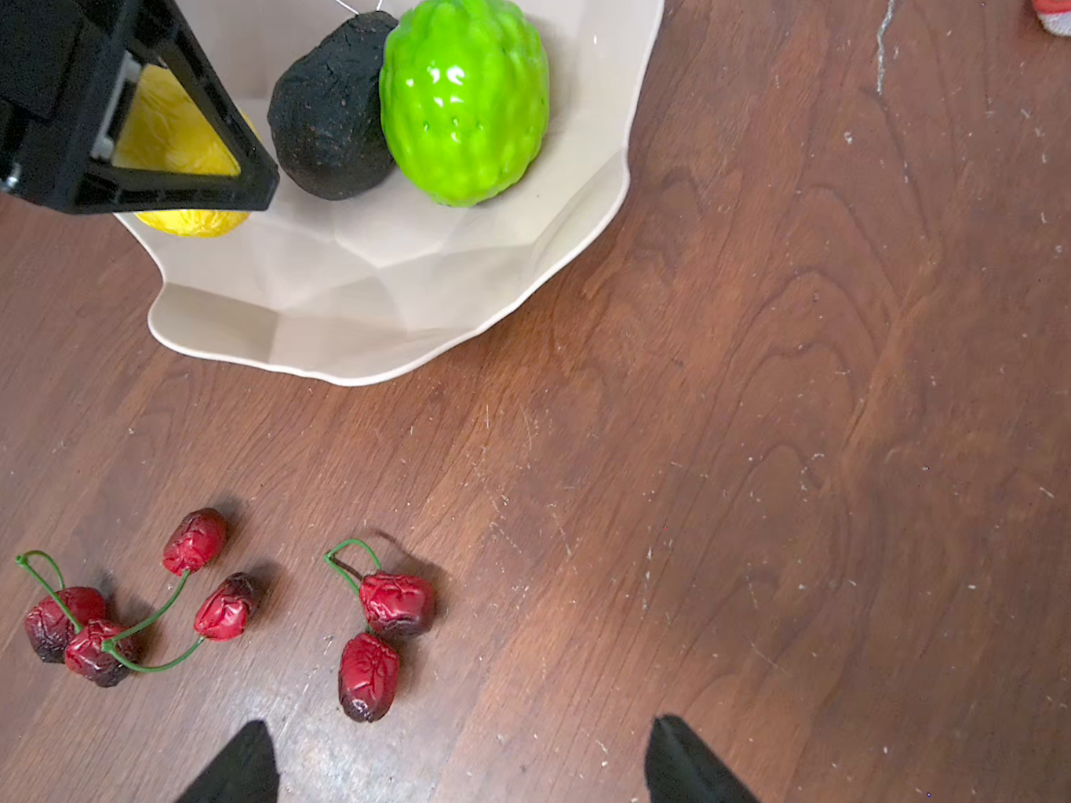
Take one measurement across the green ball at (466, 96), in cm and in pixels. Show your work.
Actual span ≈ 7.0 cm
Opposite edges: (381, 98), (549, 95)
Span in the image = √((549 - 381)² + (98 - 95)²) = 168 px
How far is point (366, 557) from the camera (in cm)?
24.8
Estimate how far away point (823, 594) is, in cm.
20.2
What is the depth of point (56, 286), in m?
0.338
